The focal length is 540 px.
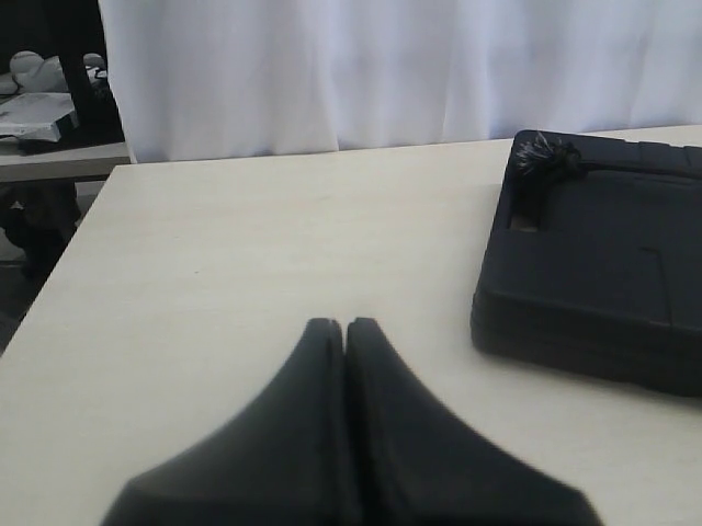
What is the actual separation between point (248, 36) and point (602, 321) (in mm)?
455

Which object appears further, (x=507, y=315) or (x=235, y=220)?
(x=235, y=220)

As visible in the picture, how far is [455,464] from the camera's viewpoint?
6.3 centimetres

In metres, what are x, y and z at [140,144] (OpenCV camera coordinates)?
(-0.248, -0.113, 0.648)

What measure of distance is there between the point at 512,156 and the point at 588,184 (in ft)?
0.218

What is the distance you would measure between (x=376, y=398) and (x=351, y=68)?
1.900ft

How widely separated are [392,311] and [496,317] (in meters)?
0.090

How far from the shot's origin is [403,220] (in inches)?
20.80

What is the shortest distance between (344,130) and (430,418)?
23.87 inches

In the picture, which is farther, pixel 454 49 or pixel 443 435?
pixel 454 49

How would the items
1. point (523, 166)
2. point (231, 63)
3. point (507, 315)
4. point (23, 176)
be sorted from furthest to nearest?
point (23, 176)
point (231, 63)
point (523, 166)
point (507, 315)

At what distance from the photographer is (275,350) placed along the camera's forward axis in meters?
0.383

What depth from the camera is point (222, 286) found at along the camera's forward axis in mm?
447

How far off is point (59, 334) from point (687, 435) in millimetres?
420

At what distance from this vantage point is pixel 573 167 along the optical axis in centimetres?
45.2

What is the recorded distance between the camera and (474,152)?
658 mm

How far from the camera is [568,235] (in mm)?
391

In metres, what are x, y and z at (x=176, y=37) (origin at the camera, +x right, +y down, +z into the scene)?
(-0.185, -0.215, 0.582)

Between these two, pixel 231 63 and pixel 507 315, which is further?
pixel 231 63

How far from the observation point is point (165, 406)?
34.4cm

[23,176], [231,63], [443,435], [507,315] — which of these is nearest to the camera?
[443,435]

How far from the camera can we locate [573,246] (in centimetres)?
38.0

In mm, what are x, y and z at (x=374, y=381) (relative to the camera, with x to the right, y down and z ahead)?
(4, 23, 87)
